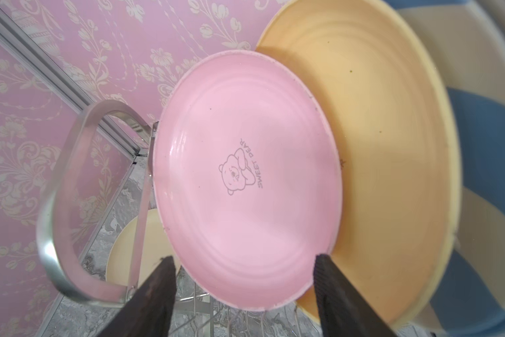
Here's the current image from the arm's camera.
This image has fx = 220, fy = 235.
Would cropping away the right half of this picture keep the part of the yellow plate at 336,34 in view? Answer: No.
Does the part of the yellow plate at 336,34 lie within pixel columns width / 2 to width? Answer: Yes.
